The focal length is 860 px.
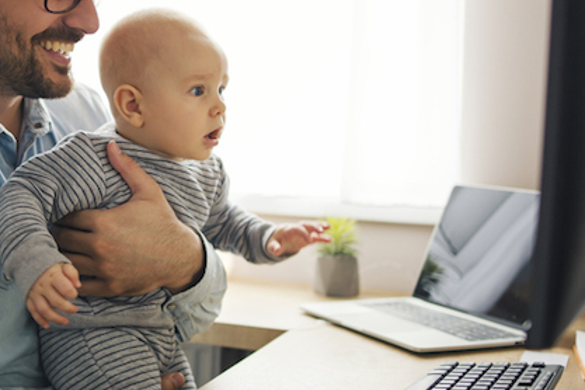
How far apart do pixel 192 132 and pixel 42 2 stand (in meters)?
0.33

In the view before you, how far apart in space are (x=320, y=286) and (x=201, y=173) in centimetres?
73

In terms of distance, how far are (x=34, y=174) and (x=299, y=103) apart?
1242 mm

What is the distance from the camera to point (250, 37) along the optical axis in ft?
7.96

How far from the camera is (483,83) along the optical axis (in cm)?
231

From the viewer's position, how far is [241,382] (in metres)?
1.20

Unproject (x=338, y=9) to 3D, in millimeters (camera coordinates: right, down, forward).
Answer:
(120, -508, 2400)

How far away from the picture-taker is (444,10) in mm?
2310

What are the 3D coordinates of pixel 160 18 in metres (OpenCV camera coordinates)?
(-0.23, -0.30, 1.45)

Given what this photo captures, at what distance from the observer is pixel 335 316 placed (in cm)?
178

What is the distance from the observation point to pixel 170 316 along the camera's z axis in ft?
4.60

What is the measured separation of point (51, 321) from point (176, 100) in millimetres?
478

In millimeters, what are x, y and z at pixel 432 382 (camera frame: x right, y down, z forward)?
(171, 235, 1142)

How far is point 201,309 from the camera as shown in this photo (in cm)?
145

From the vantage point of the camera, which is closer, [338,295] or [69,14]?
[69,14]

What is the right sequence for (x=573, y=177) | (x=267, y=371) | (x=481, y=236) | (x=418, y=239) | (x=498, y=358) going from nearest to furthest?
(x=573, y=177)
(x=267, y=371)
(x=498, y=358)
(x=481, y=236)
(x=418, y=239)

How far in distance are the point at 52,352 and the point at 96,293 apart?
0.35ft

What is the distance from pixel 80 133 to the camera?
4.57 feet

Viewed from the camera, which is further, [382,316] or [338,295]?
[338,295]

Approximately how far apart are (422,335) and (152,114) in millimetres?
636

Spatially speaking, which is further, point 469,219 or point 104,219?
point 469,219

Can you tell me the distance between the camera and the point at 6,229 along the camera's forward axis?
115 cm

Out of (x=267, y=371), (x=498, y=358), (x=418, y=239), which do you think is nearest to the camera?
(x=267, y=371)
